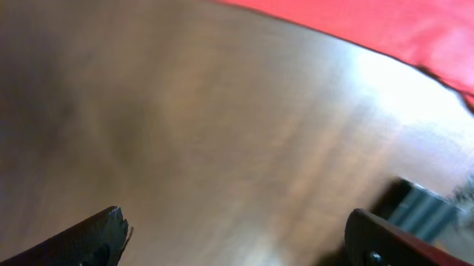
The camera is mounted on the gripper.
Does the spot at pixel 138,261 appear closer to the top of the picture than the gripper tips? No.
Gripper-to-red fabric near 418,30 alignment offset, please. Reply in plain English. Needs 15.2 centimeters right and 6.6 centimeters up to point at the red fabric near 418,30.
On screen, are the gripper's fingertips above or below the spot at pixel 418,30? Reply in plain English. The gripper's fingertips appear below the spot at pixel 418,30 in the picture.
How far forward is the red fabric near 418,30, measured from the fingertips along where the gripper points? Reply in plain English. 14.4 centimeters or so.
